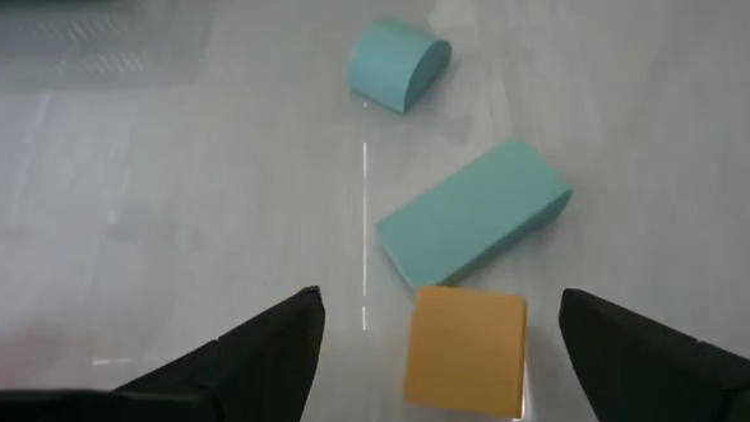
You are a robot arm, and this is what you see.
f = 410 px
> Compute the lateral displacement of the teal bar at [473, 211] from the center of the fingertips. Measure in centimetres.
Right 1.2 centimetres
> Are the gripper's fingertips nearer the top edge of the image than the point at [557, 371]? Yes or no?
Yes
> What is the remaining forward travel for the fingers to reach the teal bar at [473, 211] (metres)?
Roughly 0.033 metres
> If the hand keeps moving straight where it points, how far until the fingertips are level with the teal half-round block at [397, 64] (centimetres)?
Roughly 7.2 centimetres
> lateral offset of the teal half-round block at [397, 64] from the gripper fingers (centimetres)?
Left 1.4 centimetres
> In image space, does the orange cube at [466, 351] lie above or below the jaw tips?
Below
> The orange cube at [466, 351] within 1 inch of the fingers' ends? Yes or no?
Yes
